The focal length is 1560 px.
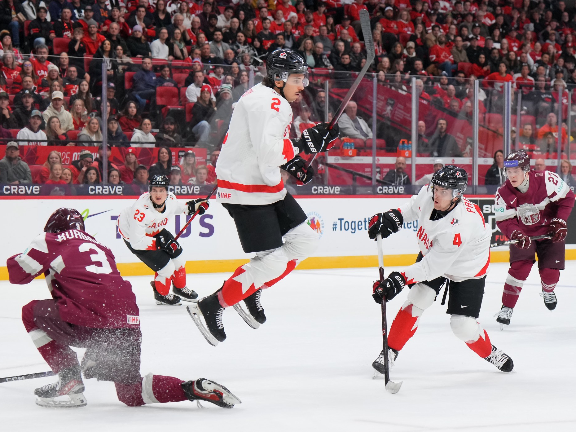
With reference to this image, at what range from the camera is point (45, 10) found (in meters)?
18.3

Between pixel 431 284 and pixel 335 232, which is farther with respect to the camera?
pixel 335 232

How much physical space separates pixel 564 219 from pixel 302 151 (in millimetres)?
3744

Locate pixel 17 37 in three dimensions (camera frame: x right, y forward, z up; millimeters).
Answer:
(-3116, 17944, 2054)

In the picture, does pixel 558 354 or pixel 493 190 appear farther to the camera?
pixel 493 190

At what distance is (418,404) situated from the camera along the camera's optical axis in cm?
585

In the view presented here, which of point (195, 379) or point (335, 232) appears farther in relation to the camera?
point (335, 232)

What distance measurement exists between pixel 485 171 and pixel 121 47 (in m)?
4.71

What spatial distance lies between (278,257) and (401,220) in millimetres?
586

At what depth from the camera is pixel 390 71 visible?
2171cm

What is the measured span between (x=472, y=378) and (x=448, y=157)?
1173cm

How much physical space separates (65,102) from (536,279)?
5.06 m

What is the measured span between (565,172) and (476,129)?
154cm

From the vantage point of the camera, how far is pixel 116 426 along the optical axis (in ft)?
16.8

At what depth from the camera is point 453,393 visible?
6256 mm

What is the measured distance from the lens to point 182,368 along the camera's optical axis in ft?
23.8

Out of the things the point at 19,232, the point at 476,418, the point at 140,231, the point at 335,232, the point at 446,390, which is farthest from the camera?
the point at 335,232

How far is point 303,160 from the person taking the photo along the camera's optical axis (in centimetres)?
686

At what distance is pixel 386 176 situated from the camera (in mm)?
18081

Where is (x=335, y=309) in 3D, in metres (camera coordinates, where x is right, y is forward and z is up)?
(0.35, 11.48, -0.69)

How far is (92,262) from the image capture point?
5.63 meters

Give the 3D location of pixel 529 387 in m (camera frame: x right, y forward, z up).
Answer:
(1.00, 6.46, -0.71)

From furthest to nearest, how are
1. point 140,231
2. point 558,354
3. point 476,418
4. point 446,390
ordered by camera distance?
1. point 140,231
2. point 558,354
3. point 446,390
4. point 476,418
